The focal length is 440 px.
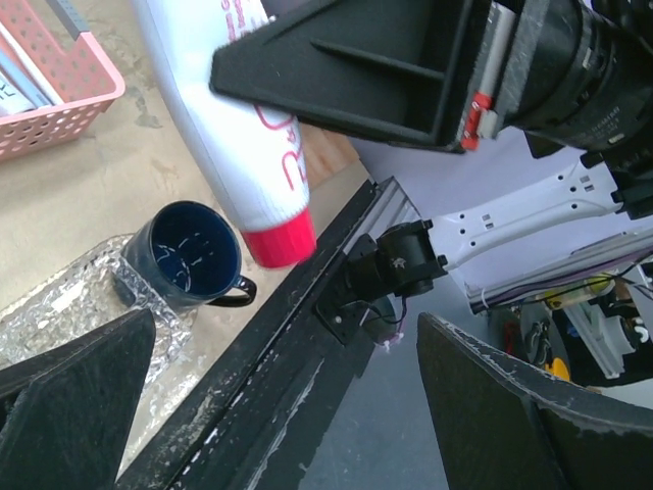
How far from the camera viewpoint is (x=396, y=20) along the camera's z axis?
0.155 meters

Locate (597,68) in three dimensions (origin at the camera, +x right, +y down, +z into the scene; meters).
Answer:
(0.114, -0.074, 0.190)

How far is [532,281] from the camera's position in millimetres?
831

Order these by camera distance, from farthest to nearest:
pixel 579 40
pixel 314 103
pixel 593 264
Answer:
pixel 593 264
pixel 579 40
pixel 314 103

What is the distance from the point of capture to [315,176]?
67.1cm

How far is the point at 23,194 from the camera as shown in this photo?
1.199 feet

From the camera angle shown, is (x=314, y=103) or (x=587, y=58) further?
(x=587, y=58)

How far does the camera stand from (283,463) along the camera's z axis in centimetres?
44.3

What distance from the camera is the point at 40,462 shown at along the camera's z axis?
8.1 cm

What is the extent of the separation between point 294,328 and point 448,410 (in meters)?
0.424

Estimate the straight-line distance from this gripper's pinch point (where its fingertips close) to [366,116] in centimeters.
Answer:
7.7

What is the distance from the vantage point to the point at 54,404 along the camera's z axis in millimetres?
86

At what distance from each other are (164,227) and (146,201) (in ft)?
0.248

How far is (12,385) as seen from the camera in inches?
3.14

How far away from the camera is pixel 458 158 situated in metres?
0.784

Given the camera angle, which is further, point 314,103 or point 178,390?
point 178,390

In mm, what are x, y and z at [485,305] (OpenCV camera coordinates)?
(312, 120, 882)

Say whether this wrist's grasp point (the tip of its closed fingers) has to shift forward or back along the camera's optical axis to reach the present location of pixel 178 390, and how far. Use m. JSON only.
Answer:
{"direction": "forward", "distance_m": 0.253}

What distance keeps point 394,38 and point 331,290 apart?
461 mm

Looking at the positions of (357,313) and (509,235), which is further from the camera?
(357,313)

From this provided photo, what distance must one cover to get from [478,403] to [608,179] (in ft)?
1.503

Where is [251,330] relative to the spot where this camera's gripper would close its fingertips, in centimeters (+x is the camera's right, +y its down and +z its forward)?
(-7.0, 7.0, 34.2)

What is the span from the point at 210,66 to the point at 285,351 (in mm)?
416

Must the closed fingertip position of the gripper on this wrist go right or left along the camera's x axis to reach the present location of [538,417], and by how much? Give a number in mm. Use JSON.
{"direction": "right", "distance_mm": 49}

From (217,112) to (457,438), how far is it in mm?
114

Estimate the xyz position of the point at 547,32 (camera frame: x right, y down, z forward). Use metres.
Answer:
(0.084, -0.081, 0.171)

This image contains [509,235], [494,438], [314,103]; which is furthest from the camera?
[509,235]
